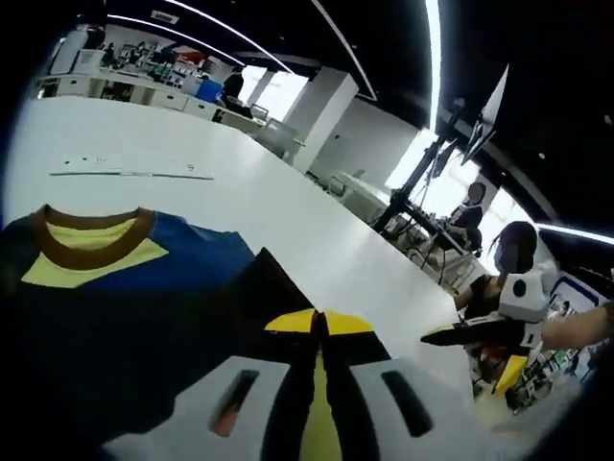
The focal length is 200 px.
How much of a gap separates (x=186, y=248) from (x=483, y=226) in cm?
496.1

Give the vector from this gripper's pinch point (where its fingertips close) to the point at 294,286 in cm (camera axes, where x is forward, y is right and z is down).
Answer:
(7.1, -2.0, 0.9)

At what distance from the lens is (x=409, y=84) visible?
2.79 metres

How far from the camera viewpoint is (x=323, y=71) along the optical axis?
3.52m

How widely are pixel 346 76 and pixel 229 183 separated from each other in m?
4.37

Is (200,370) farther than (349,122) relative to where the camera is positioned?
No

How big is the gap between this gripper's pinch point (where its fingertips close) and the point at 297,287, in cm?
8.5

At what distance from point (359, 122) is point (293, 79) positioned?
2.30m

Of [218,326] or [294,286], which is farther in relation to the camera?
[294,286]

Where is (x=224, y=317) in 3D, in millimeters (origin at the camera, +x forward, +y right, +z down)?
(124, -65, 65)

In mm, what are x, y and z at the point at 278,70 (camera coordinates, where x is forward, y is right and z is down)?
(4704, -1130, -4682)

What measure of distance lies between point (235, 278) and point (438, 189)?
450.1cm

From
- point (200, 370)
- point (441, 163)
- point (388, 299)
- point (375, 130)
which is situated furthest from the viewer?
point (375, 130)

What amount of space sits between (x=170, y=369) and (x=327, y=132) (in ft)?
15.22

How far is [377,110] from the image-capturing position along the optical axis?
166.53 inches

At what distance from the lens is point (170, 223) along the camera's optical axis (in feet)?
0.52

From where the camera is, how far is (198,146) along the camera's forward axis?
15.39 inches

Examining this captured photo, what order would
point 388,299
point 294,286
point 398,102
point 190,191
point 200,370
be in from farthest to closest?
point 398,102 → point 388,299 → point 190,191 → point 294,286 → point 200,370

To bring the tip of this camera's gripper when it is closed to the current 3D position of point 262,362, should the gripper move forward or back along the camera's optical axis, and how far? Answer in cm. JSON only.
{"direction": "back", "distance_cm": 6.2}

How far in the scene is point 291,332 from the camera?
8.9 cm

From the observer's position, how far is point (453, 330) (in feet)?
0.61

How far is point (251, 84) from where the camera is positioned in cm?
503.3

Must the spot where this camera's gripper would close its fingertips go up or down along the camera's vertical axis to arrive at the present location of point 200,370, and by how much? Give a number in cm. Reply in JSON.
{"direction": "down", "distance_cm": 3.3}

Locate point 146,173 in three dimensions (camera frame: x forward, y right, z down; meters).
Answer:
(0.199, -0.234, -0.073)

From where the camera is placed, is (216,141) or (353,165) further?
(353,165)

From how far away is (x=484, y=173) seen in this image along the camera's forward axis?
324.6 centimetres

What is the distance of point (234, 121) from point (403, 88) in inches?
127.49
